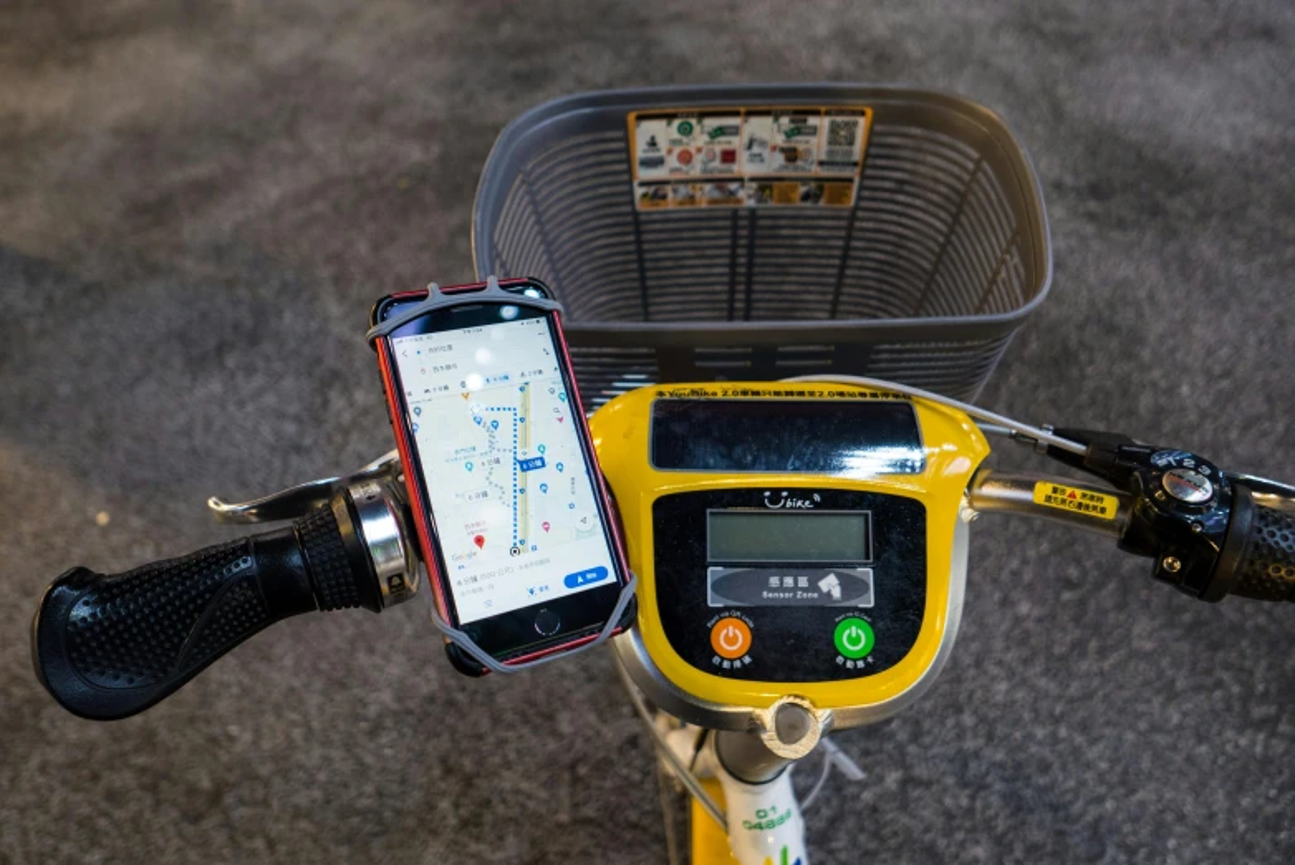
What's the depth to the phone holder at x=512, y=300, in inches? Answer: It's roughly 21.5 inches from the lens.
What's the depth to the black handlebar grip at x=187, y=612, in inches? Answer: It's roughly 19.1 inches from the lens.
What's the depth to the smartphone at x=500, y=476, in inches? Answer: It's roughly 20.9 inches from the lens.
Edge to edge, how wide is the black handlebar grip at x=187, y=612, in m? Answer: Somewhere near 0.041 metres.
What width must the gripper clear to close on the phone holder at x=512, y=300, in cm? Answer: About 8.2 centimetres, judging by the image.
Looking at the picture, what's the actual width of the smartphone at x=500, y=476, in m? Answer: Somewhere near 0.076 metres.
